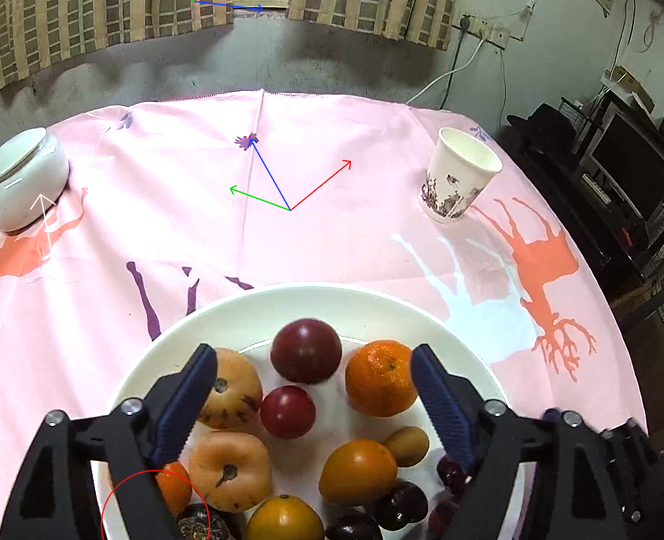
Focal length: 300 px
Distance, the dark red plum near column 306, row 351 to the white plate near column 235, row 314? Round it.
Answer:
~0.05m
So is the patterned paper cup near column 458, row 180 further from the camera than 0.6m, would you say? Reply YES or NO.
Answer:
NO
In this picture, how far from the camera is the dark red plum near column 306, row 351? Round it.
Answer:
~0.16m
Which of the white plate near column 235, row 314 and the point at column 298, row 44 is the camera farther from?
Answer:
The point at column 298, row 44
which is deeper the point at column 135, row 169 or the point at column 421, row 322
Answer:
The point at column 135, row 169
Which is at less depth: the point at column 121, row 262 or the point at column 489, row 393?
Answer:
The point at column 489, row 393
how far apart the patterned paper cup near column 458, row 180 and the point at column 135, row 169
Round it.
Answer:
~0.34m
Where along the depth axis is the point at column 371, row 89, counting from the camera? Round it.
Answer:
~0.85m
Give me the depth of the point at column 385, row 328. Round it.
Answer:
~0.19m
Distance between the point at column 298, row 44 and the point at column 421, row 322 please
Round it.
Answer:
~0.88m
